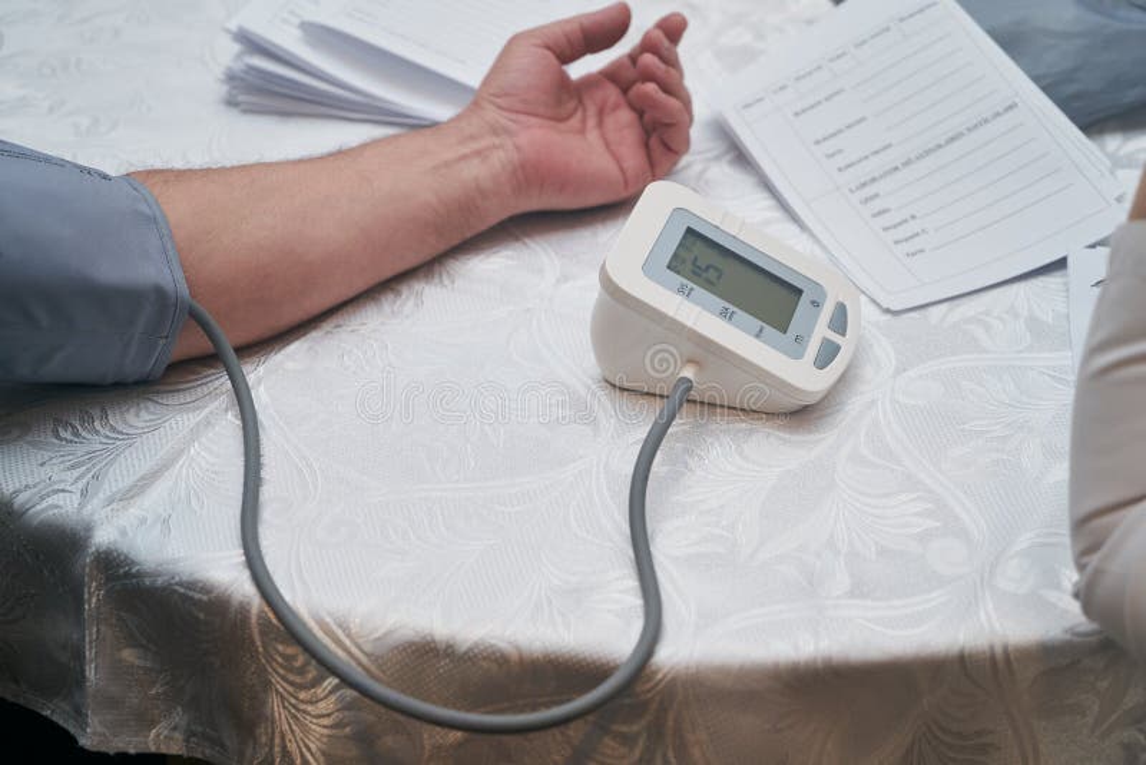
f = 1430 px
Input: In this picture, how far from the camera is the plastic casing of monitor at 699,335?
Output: 684 millimeters
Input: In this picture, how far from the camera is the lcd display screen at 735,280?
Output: 712 millimeters
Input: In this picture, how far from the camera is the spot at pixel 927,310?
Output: 762 millimeters
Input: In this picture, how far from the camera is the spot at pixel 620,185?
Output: 839 millimeters
